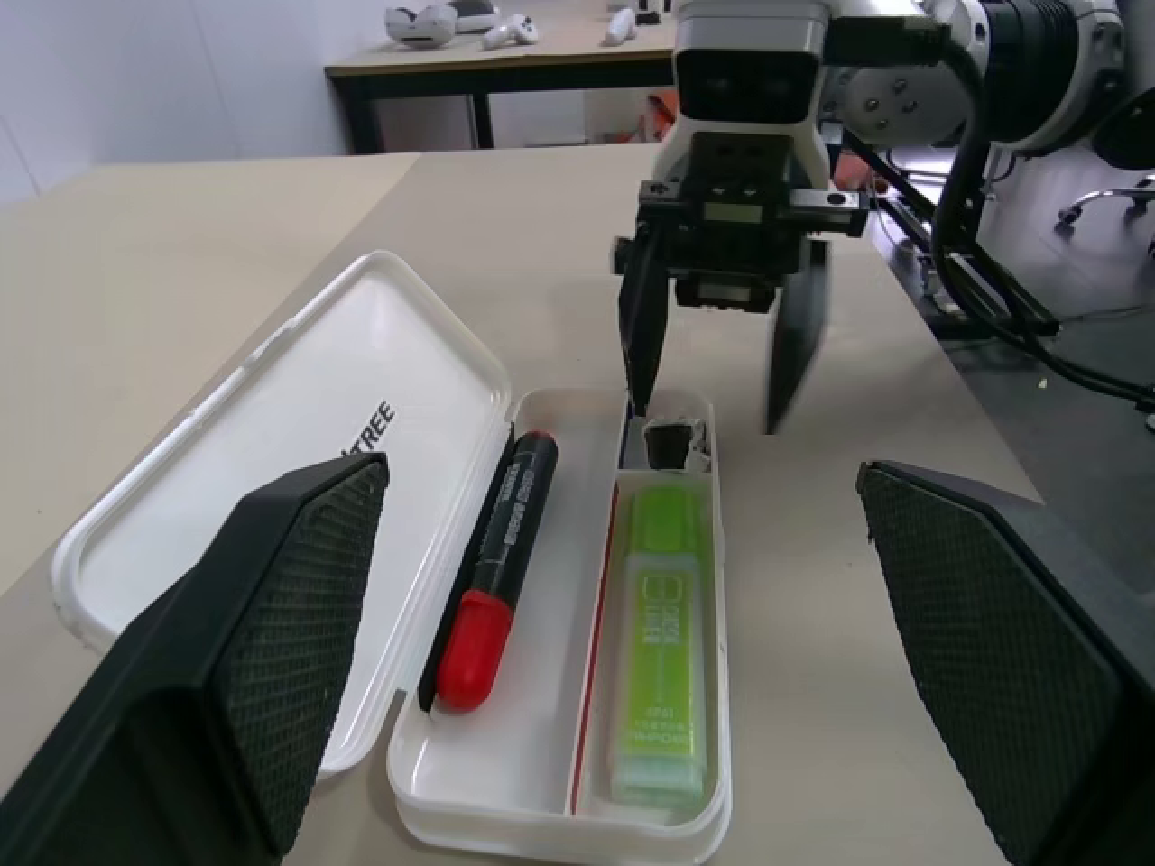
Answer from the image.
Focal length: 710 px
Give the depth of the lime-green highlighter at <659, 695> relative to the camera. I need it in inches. 7.8 in
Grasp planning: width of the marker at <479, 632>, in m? 0.016 m
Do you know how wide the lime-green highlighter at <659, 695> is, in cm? 2.4 cm
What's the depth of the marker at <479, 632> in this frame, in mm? 210 mm
